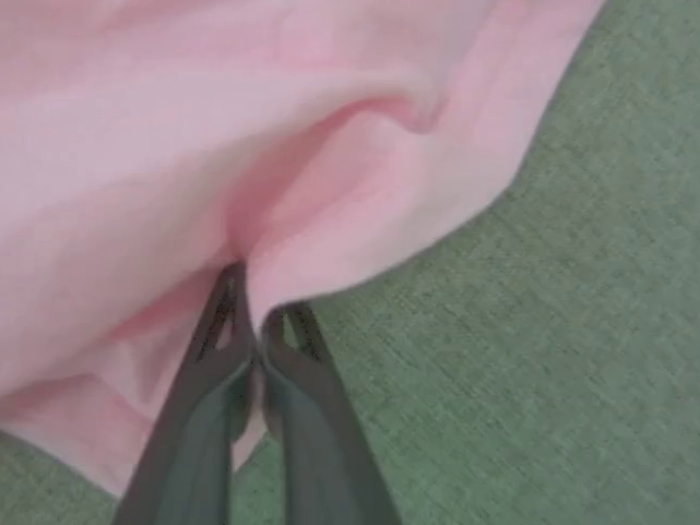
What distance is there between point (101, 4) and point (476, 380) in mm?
125

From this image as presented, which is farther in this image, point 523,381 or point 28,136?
point 523,381

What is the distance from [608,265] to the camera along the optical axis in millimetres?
160

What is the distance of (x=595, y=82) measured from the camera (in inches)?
6.43

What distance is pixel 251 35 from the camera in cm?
11.1

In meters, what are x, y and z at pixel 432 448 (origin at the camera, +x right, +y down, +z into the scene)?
(0.019, 0.045, 0.141)

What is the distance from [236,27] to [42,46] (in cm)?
4.2

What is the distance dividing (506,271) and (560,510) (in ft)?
0.201

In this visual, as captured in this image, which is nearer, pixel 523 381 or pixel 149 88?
pixel 149 88

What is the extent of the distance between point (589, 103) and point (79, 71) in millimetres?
137

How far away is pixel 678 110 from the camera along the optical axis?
0.568ft

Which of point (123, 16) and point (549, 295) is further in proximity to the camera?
point (549, 295)

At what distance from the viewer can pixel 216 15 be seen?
0.110m

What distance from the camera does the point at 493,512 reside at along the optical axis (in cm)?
14.5

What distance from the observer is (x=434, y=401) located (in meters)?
0.141

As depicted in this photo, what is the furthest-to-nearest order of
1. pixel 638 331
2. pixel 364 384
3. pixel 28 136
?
pixel 638 331 → pixel 364 384 → pixel 28 136

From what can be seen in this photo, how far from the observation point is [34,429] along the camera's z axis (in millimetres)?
99

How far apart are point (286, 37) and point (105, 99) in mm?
41

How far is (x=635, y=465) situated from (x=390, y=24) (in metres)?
0.130

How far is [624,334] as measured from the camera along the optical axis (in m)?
0.160

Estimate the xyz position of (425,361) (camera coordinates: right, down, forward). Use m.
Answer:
(0.018, 0.024, 0.141)

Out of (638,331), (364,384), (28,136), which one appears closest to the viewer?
(28,136)

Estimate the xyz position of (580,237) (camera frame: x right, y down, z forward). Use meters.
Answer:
(0.061, -0.007, 0.158)
